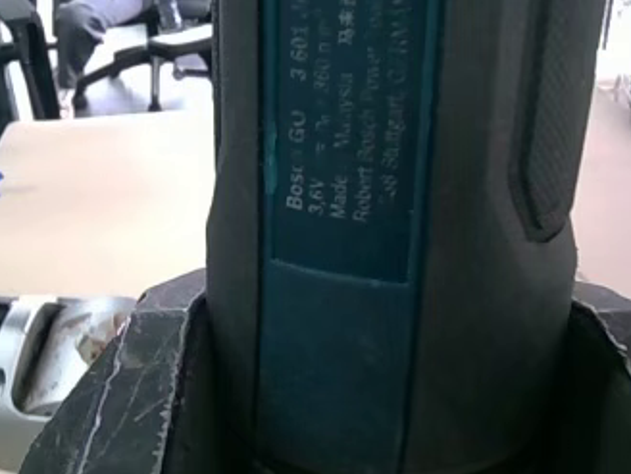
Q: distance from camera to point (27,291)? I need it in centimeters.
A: Point (27,291) sits about 45.0 centimeters away.
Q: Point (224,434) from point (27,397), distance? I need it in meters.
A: About 0.195 meters apart.
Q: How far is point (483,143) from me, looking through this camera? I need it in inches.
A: Roughly 2.4 inches from the viewpoint.
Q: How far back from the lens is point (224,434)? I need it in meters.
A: Around 0.080 meters.
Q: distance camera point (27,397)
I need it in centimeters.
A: The camera is 25.3 centimeters from point (27,397).
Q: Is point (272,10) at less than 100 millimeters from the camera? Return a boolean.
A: True
